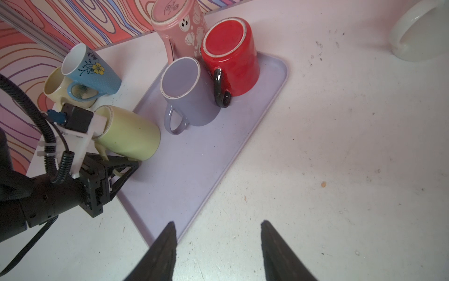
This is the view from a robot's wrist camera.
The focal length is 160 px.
If you cropped rows off the bottom of the photo one at a time, which of the pink mug @ 178,22 or the blue mug @ 85,67 would disappear first?
the blue mug
With x increasing rightward, is the step dx from the blue mug @ 85,67 to the image centre positive?
yes
Loading items starting from the right side of the image, is the blue mug @ 85,67 loaded after or before the red mug @ 228,48?
after
Swiping the beige mug @ 130,137 away from the gripper: left or right, from the camera's view?
left
